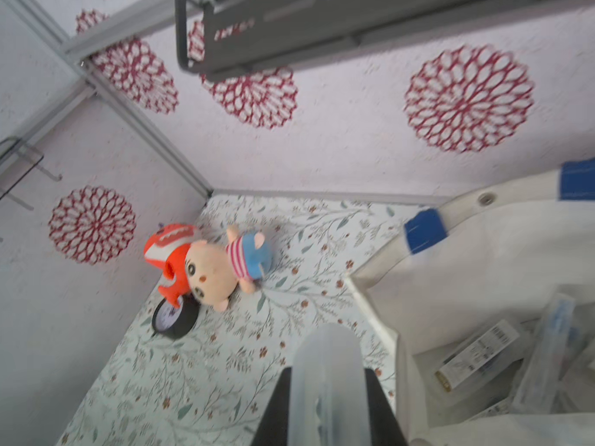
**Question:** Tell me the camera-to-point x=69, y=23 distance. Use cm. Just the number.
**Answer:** 61.4

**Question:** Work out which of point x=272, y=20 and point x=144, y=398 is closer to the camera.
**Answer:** point x=272, y=20

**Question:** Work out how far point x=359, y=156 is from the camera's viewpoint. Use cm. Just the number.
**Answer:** 57.8

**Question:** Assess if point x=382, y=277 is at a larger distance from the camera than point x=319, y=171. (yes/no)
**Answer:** No.

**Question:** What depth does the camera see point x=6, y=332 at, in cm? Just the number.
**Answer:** 64.7

